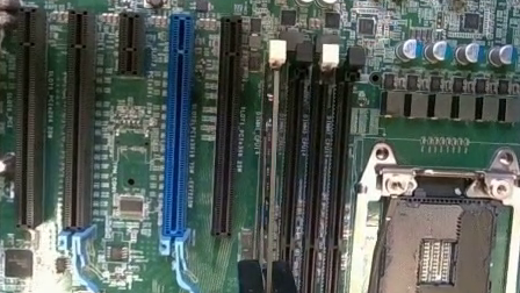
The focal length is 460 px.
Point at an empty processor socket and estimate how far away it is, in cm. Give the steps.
Position in the image: (440, 255)
Edges: (375, 255), (490, 264)
Apparent size = sqrt((490 - 375)^2 + (264 - 255)^2) = 115 px
Actual size: about 5.2 cm
Depth = focal length * actual size / apparent size = 460 * 5.2 / 115 = 20.8 cm
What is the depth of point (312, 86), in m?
0.192
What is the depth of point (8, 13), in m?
0.182
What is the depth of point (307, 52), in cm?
18.0
